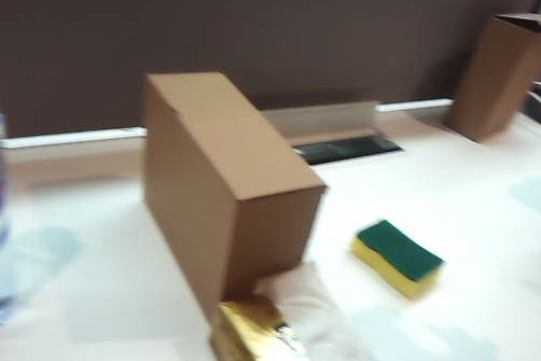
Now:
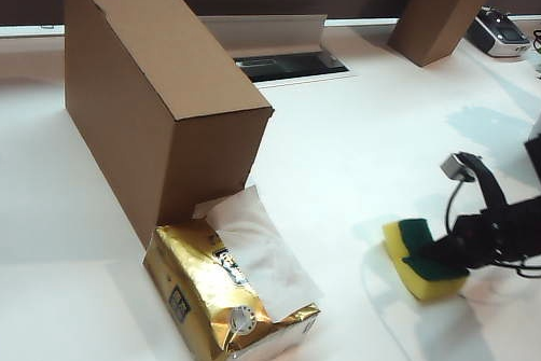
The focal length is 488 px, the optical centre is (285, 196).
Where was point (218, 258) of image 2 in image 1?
[278, 332]
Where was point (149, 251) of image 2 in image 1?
[213, 328]
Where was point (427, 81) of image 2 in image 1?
[484, 155]
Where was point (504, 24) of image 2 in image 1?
out of view
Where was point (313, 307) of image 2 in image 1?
out of view
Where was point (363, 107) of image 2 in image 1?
[420, 183]
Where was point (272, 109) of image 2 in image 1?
[326, 186]
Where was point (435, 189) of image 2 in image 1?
[501, 262]
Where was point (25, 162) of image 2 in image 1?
[106, 247]
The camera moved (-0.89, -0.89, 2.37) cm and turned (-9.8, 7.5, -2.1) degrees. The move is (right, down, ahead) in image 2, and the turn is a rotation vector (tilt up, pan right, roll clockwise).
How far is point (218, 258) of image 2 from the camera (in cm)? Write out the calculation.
Same point in image 1: (278, 332)
Lens distortion: small
Without the rotation = (278, 332) rotated by (9.8, -7.5, 2.1) degrees = (211, 245)
Parallax in y = 245 - 258 = -13 px
Pixels from centre = 245 - 196 = 49 px
Depth = (focal length · move down - pixels from centre · move ahead) / parallax = (488 · (-0.89) - 49 · 2.37) / (-13) = (-434.32 - 116.13) / (-13) = -550.45 / (-13) = 42.3 cm
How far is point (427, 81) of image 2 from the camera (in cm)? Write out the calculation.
Same point in image 1: (484, 155)
Lens distortion: small
Without the rotation = (484, 155) rotated by (9.8, -7.5, 2.1) degrees = (420, 79)
Parallax in x = 420 - 427 = -7 px, too small to triangulate
Estimated depth ≈ 98.7 cm
